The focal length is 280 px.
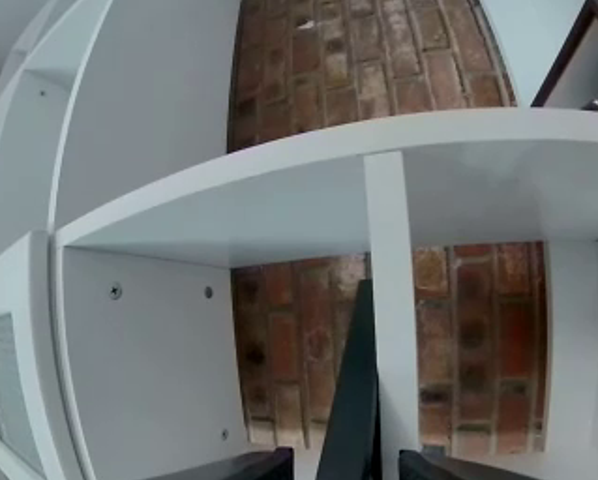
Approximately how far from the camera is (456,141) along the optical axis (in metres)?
0.097

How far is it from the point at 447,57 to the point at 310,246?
412 mm

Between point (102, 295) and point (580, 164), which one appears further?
point (102, 295)

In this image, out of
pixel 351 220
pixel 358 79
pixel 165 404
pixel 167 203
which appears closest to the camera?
pixel 167 203

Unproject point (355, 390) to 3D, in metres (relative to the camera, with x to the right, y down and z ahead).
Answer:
(0.019, 0.052, 0.088)

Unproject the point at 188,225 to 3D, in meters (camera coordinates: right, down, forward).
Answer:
(-0.074, -0.011, 0.191)

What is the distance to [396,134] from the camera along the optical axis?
0.350 ft

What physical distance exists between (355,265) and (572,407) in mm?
340

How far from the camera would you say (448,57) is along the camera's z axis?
412mm

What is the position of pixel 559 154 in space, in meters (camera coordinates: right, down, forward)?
(0.105, -0.042, 0.091)

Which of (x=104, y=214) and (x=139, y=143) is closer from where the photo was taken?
(x=104, y=214)

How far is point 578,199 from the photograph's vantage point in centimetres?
13.0

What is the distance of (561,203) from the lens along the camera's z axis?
0.460 ft

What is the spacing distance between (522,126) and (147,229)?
0.213 m

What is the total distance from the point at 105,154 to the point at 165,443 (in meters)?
0.286

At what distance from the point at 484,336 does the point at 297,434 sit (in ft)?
1.087

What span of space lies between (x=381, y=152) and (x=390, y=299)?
2.23 inches

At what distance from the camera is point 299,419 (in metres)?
0.393

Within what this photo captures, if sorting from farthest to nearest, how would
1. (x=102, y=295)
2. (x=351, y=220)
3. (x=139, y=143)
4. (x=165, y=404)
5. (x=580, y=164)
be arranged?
(x=139, y=143) > (x=165, y=404) > (x=102, y=295) > (x=351, y=220) > (x=580, y=164)

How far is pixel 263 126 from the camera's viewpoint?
0.513 m

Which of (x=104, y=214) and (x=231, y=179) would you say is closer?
(x=231, y=179)

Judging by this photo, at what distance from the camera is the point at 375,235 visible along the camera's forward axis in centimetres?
10.2

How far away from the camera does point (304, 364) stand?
0.407m
